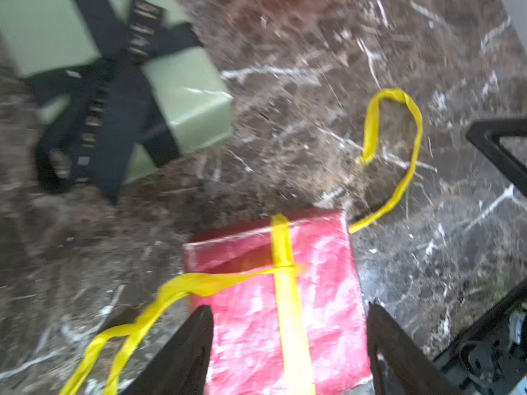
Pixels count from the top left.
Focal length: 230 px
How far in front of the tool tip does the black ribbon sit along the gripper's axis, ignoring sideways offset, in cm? 10.0 centimetres.
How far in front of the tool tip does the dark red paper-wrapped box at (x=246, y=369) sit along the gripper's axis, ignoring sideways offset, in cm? 3.0 centimetres.
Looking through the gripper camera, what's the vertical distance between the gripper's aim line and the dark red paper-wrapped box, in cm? 9.5 centimetres down.
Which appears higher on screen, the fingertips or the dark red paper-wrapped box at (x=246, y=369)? The fingertips.
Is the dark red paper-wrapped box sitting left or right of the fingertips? Left.
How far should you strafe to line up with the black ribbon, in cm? 12.1 centimetres left.
